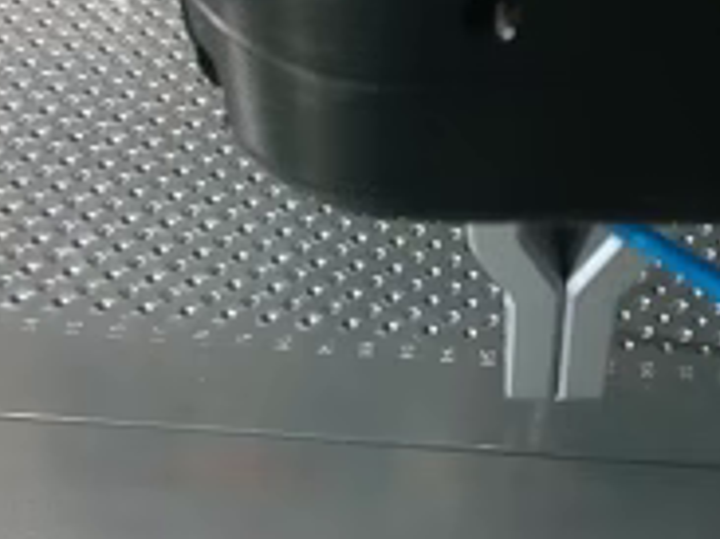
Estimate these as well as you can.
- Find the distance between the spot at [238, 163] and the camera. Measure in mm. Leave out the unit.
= 675
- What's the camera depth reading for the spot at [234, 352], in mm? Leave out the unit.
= 579
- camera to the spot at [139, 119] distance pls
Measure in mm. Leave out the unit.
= 693
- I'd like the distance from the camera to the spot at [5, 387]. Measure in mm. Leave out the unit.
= 559
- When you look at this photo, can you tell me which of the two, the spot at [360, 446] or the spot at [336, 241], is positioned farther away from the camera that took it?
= spot at [336, 241]
